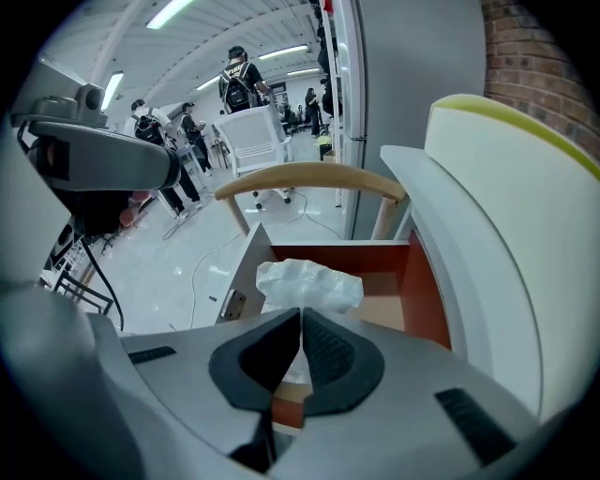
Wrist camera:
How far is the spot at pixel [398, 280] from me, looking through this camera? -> The camera is 0.263 meters from the spot at pixel [398, 280].
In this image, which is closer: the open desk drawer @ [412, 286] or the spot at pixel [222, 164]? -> Should be the open desk drawer @ [412, 286].
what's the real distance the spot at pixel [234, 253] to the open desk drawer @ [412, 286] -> They're about 1.112 meters apart.
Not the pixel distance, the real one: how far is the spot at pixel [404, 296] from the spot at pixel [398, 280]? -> Approximately 0.040 meters.
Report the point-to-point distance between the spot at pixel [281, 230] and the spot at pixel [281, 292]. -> My estimate is 1.091 meters.
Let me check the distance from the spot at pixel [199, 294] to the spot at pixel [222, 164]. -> The distance is about 3.106 meters.
